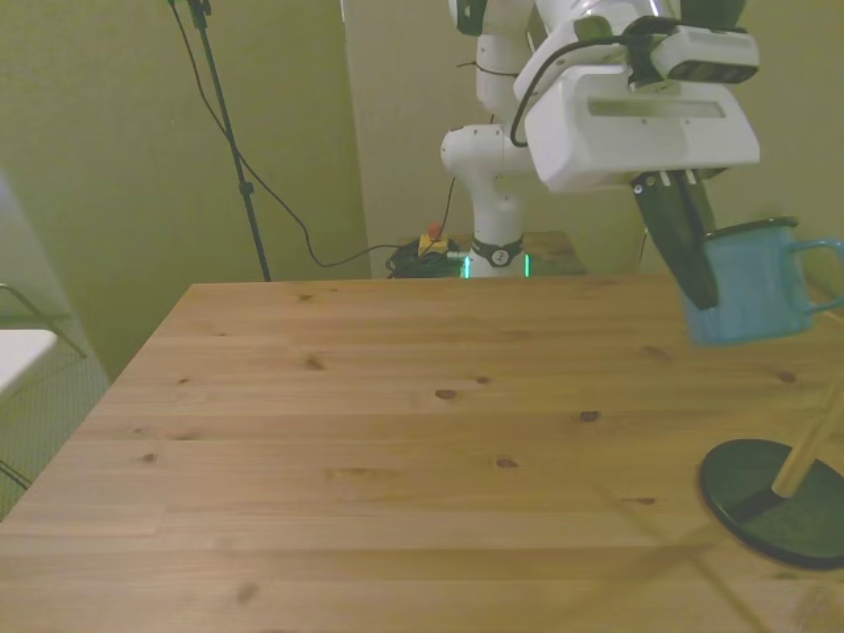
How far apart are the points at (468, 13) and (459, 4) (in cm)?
1.9
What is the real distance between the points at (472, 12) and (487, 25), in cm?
3.4
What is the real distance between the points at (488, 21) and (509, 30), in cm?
4.1
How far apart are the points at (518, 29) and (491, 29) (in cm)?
4.4
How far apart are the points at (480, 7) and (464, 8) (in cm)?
2.6
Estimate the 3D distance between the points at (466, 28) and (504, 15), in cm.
6.2
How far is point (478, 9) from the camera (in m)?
0.78
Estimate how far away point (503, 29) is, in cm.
81.3
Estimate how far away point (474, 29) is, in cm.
81.2
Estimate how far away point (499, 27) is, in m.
0.81
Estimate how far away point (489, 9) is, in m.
0.78
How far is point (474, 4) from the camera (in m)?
0.77
